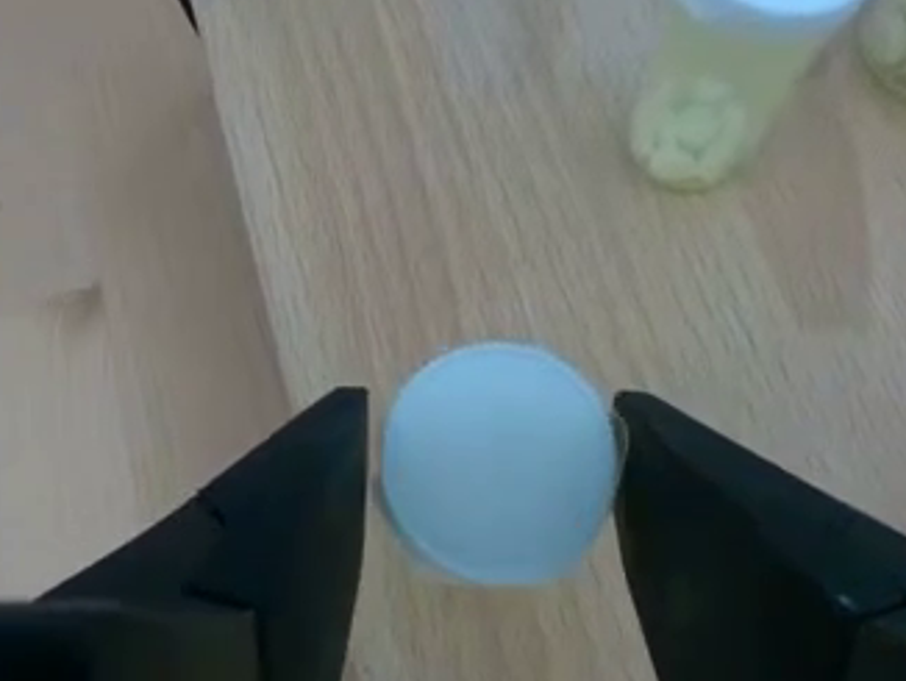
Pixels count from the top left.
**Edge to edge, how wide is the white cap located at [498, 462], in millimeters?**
About 26 mm.

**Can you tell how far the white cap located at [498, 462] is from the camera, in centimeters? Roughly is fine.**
About 10 cm.

